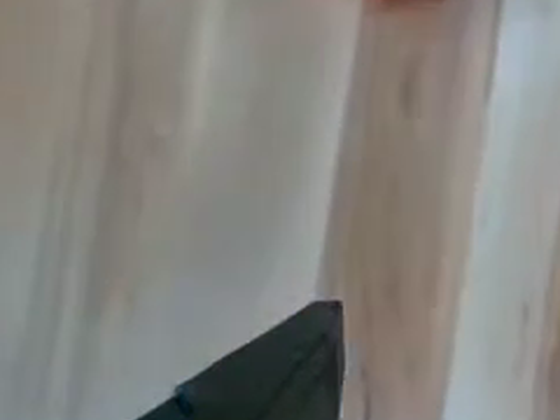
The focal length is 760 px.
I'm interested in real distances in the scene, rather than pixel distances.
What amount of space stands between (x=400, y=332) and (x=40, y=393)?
112mm

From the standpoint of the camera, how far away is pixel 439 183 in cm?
22.9

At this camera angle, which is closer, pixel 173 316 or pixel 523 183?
pixel 523 183

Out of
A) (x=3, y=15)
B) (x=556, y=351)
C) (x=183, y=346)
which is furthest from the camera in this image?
(x=3, y=15)

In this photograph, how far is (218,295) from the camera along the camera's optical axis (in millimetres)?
241

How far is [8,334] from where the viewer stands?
254mm

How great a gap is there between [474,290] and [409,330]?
0.02m

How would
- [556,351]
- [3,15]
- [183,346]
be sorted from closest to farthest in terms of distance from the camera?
[556,351], [183,346], [3,15]

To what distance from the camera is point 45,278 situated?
0.25m

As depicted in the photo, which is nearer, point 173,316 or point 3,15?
point 173,316

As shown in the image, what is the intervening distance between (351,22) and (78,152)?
0.312 ft

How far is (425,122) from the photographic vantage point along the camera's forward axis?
0.762ft

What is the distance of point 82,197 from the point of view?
254 millimetres

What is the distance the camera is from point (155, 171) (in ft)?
0.82

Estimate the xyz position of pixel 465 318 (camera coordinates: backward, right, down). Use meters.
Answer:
(-0.224, 0.056, 0.033)

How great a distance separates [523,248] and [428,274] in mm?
30

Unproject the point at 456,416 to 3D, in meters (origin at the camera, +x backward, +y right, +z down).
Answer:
(-0.222, 0.053, 0.062)

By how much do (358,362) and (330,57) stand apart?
9.6 centimetres

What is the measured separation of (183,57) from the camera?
25.1 centimetres

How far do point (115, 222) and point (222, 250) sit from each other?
0.04 m

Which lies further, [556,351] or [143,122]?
[143,122]

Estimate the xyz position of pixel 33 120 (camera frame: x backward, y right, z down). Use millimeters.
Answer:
(-259, -75, -28)

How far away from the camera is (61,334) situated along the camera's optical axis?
0.823 ft
